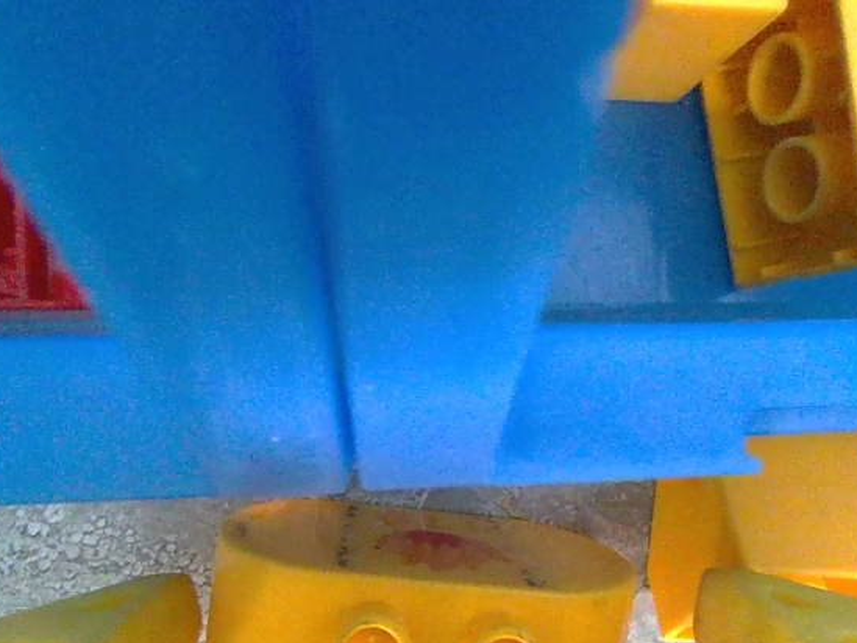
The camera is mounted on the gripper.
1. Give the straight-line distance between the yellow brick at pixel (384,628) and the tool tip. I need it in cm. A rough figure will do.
2 cm
